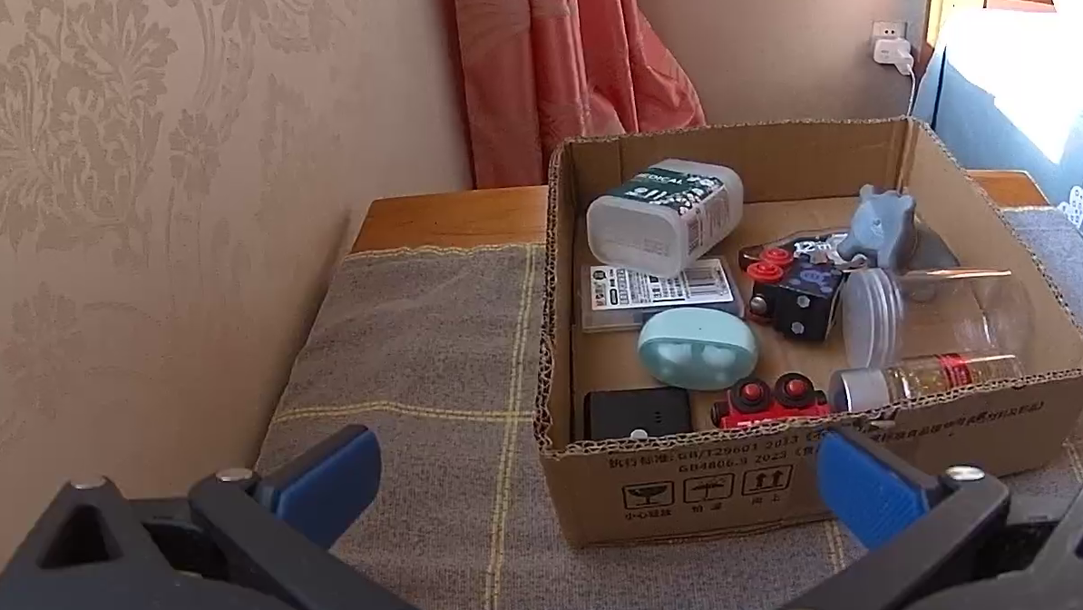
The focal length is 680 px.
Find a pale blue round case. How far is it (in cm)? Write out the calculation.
Location: (690, 349)
Endpoints: (638, 349), (756, 349)
Span in the image = 756 − 638 = 118 px
True span ≈ 5.8 cm
Depth = focal length × true span / span in the image = 680 × 5.8 / 118 = 33.4 cm
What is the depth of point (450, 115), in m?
0.885
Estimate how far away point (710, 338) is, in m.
0.323
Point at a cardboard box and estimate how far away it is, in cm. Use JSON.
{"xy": [746, 479], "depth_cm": 25.6}
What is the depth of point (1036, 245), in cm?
42.6
